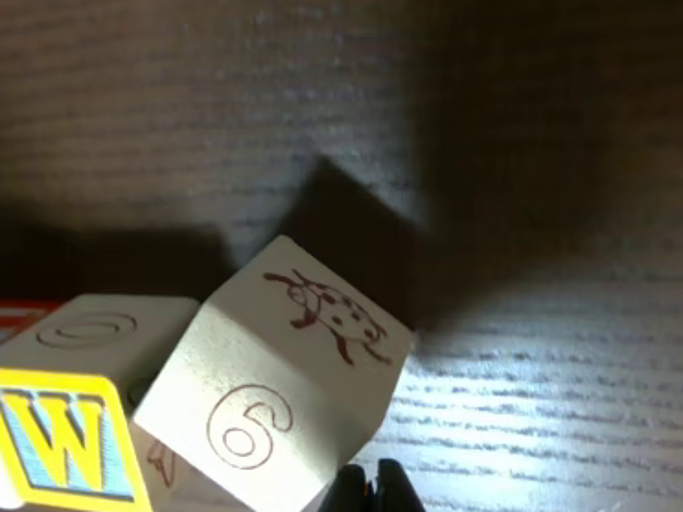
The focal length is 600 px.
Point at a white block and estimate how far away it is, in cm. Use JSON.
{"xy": [264, 406], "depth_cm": 8.8}
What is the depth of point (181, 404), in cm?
9.1
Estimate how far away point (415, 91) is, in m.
0.09
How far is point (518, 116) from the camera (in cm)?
9.0
